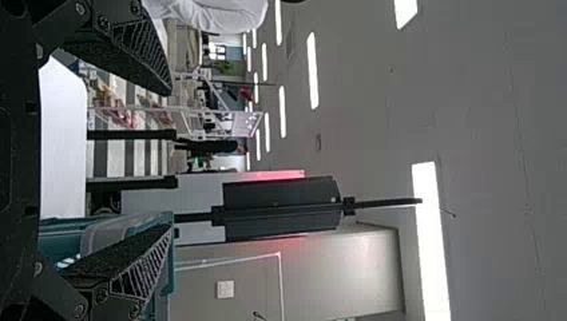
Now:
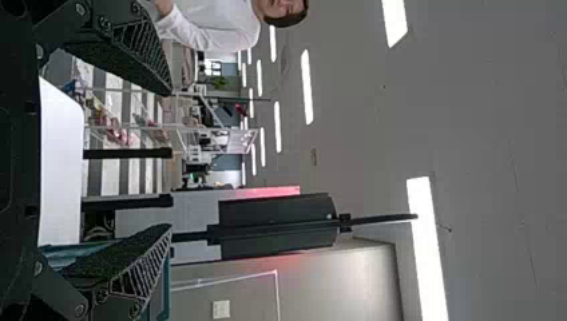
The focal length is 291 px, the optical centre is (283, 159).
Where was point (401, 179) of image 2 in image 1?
[406, 165]
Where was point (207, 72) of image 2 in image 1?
[212, 56]
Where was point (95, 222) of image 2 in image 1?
[102, 203]
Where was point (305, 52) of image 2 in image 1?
[311, 35]
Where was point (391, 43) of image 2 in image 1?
[400, 24]
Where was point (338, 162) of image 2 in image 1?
[343, 147]
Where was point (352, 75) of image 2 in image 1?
[359, 58]
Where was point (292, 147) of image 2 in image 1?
[296, 132]
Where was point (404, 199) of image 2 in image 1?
[409, 184]
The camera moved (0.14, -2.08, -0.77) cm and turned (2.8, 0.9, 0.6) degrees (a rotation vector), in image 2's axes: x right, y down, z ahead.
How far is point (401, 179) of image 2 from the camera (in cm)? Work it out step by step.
In image 1: (406, 165)
Lens distortion: small
Corrected for the turn = (406, 165) rotated by (-2.8, -0.9, -0.6) degrees = (401, 178)
Disparity in y = 178 - 179 = -1 px, too small to triangulate
Depth ≈ 247.8 cm
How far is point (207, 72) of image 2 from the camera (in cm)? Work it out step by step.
In image 1: (212, 56)
Lens distortion: small
Corrected for the turn = (212, 56) rotated by (-2.8, -0.9, -0.6) degrees = (207, 72)
Disparity in x = 207 - 207 = 0 px, too small to triangulate
Depth ≈ 682.9 cm
